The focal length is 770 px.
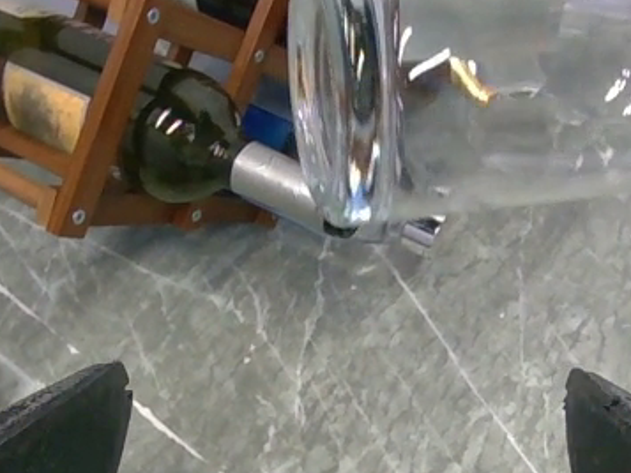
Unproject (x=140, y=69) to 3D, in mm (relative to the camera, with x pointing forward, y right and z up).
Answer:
(385, -84, 80)

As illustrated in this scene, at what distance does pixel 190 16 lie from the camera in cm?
41.7

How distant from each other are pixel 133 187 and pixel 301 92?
0.199 m

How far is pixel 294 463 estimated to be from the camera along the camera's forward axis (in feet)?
1.516

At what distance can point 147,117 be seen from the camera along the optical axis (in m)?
0.412

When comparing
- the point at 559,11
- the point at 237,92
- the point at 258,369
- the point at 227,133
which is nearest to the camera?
the point at 559,11

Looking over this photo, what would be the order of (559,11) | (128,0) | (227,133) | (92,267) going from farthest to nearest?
1. (92,267)
2. (227,133)
3. (128,0)
4. (559,11)

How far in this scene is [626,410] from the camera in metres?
0.111

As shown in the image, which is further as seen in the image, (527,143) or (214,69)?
(214,69)

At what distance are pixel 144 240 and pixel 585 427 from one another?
488 mm

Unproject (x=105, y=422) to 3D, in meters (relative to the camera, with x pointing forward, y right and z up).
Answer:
(0.140, -0.038, -0.034)

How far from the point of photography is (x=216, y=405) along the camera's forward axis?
49.0 centimetres

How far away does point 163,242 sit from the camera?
1.905 feet

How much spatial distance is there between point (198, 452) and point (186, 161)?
0.596ft

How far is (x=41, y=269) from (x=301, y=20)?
380 millimetres

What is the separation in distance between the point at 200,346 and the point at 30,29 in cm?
21.9

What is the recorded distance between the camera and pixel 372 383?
0.496m

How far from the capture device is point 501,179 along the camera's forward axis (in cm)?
24.4

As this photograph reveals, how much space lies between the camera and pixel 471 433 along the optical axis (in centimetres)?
47.1

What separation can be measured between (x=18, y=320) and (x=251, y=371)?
0.549 ft

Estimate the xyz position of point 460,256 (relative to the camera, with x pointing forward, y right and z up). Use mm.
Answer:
(565, 109, -16)

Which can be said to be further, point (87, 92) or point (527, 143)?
point (87, 92)

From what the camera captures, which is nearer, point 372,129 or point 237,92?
point 372,129
